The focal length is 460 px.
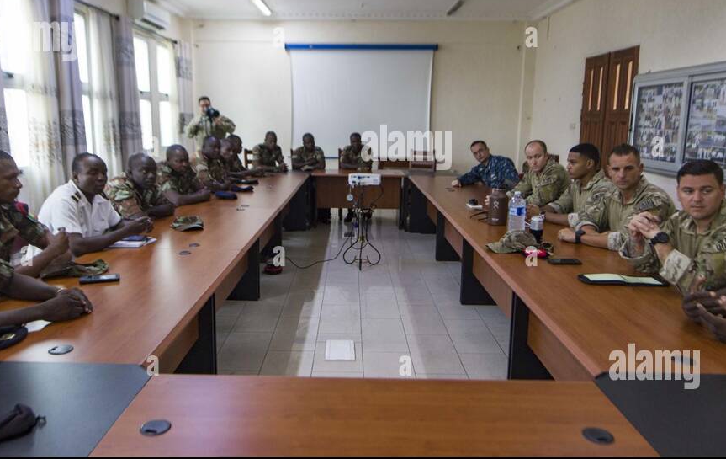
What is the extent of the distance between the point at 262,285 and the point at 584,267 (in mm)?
2755

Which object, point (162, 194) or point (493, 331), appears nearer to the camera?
point (493, 331)

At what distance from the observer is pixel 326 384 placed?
129 cm

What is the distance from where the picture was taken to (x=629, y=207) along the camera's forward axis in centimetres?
256

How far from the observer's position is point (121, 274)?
219cm

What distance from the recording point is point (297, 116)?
837 centimetres

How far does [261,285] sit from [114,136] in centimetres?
324

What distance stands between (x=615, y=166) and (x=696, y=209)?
823 millimetres

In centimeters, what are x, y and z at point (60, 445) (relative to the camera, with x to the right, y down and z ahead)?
(-61, 43, 105)

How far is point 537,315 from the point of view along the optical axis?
5.65 feet

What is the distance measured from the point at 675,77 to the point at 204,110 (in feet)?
20.7

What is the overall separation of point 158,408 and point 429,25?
7.81 m

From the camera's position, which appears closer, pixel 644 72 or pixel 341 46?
pixel 644 72

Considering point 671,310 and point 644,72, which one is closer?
point 671,310

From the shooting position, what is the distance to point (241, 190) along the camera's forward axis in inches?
189

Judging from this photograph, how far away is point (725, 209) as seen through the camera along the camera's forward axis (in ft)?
5.92

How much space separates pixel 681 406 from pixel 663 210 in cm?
161

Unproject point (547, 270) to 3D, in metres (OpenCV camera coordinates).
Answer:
(0.89, 0.19, 2.16)

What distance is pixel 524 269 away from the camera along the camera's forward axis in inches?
86.5

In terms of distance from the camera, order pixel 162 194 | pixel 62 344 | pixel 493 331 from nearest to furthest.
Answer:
pixel 62 344
pixel 493 331
pixel 162 194

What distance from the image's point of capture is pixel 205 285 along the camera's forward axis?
2.03 m

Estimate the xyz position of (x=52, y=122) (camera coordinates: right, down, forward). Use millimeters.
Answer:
(-3001, -1066, 4719)

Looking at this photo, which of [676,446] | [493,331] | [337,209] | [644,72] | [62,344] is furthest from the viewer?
[337,209]
